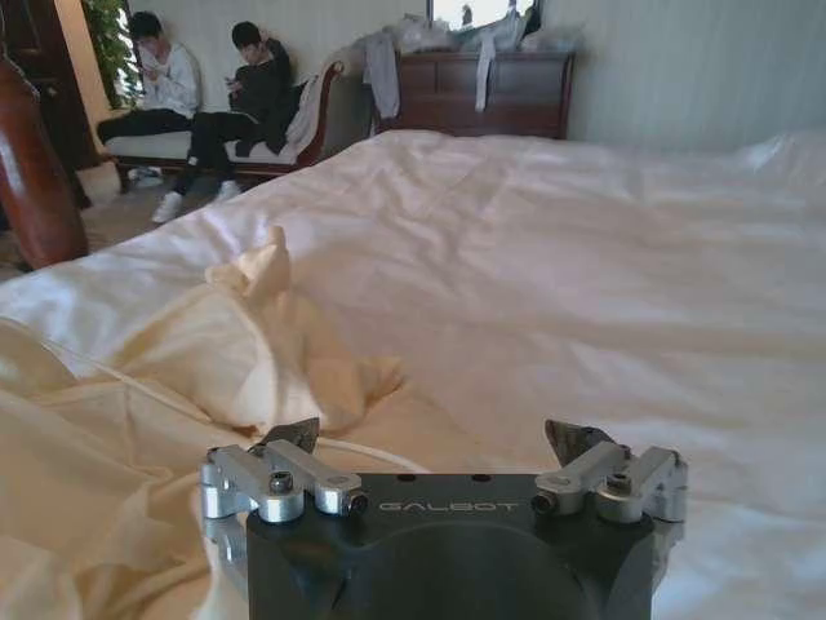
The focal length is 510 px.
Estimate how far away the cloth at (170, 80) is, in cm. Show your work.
Real size ≈ 39.6 cm
Edges: (144, 81), (198, 80)
Apparent size = sqrt((198 - 144)^2 + (81 - 80)^2) = 54 px
Depth = focal length * real size / apparent size = 510 * 39.6 / 54 = 374.0 cm
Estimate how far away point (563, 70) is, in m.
2.695
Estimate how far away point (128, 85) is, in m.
5.139
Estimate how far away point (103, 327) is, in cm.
49.9
